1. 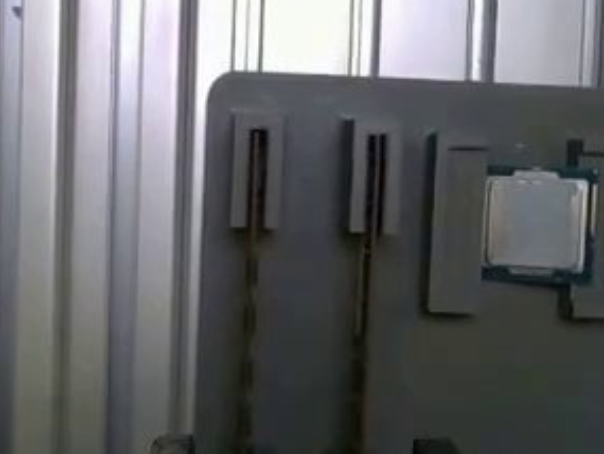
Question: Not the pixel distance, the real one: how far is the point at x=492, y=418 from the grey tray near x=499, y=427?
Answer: Approximately 0.4 cm.

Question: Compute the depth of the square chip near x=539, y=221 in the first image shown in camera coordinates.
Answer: About 27.4 cm.

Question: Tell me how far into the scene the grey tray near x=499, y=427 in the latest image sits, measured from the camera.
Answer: Close to 28.6 cm.

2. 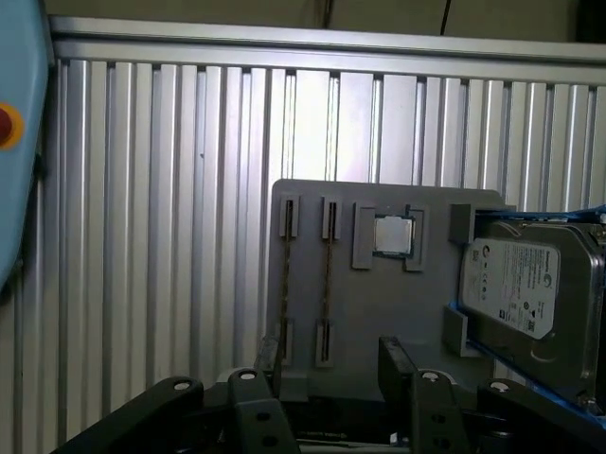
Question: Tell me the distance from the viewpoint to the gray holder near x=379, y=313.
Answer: 33.5 cm from the camera.

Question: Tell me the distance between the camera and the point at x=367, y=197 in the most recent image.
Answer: It's about 33.0 cm away.

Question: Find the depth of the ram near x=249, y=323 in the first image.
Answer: Looks like 27.3 cm.

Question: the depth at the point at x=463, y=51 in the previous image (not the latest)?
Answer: It's 28.1 cm away.

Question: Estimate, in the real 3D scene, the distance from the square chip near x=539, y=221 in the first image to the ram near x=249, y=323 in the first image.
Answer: Roughly 9.9 cm.

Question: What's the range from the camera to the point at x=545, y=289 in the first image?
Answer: It's about 28.4 cm away.

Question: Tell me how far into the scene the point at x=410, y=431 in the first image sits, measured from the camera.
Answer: That's 28.3 cm.

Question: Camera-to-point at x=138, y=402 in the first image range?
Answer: The camera is 28.1 cm from the point at x=138, y=402 in the first image.

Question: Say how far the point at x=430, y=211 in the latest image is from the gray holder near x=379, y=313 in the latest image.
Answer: Close to 10.2 cm.

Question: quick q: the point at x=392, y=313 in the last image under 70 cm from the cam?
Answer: yes

